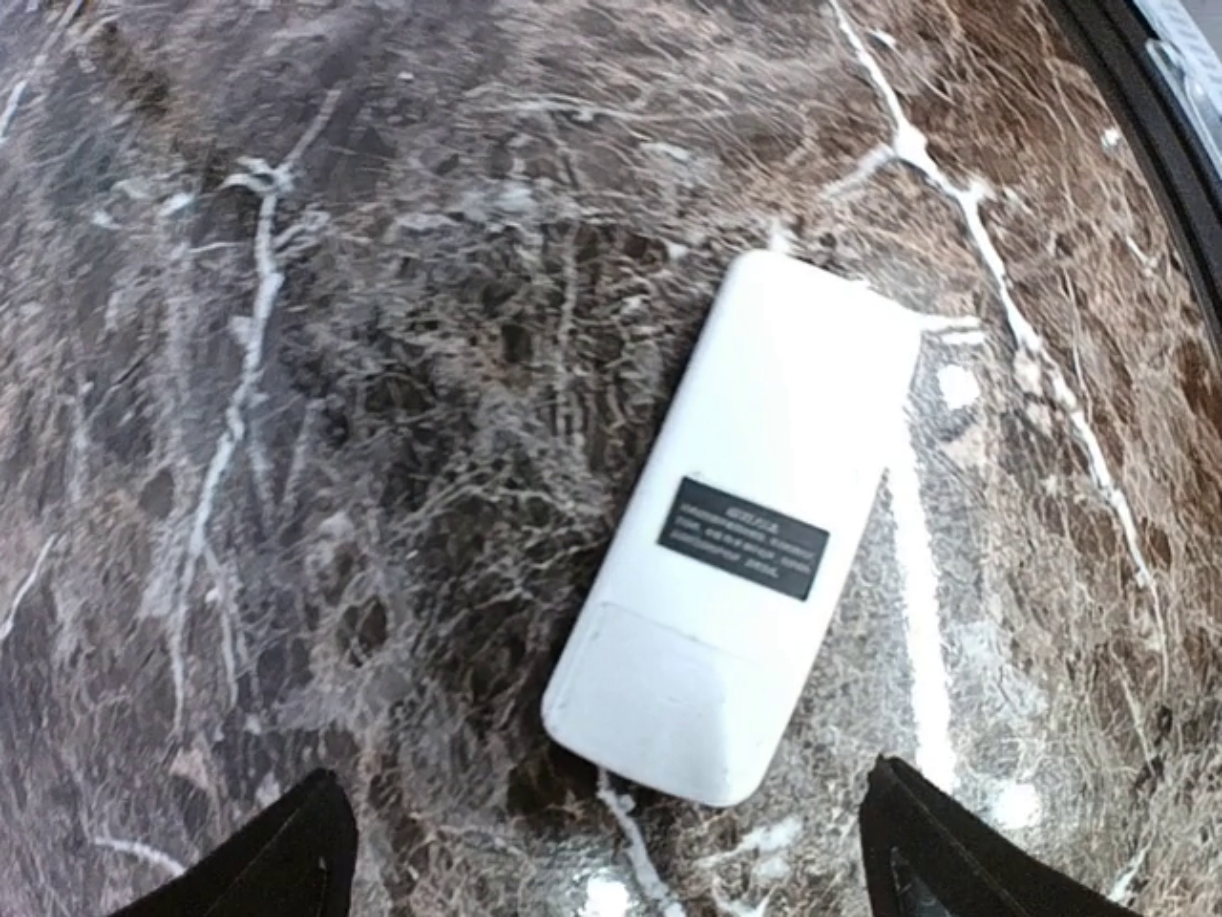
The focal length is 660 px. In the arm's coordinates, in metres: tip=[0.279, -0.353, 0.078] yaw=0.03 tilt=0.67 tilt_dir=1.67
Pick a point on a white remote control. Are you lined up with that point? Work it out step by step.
White remote control: at (707, 612)
Spot straight below the gripper: (621, 752)
Gap right in the image ≈ 0.020 m
Gap up in the image ≈ 0.031 m
Image right, in the arm's axes = (cos(yaw), sin(yaw)) = (cos(0.03), sin(0.03)) = (1.000, 0.030)
Image up, in the arm's axes = (-sin(yaw), cos(yaw)) = (-0.030, 1.000)
Move = gap right × image right + gap up × image up = 0.020 × (1.000, 0.030) + 0.031 × (-0.030, 1.000) = (0.019, 0.032) m
Target = tip + move = (0.279, -0.353) + (0.019, 0.032) = (0.298, -0.321) m
Distance to move = √(0.019² + 0.032²) = 0.037 m
Lined up (within 0.02 m)? 0.037 ≥ 0.02, so no
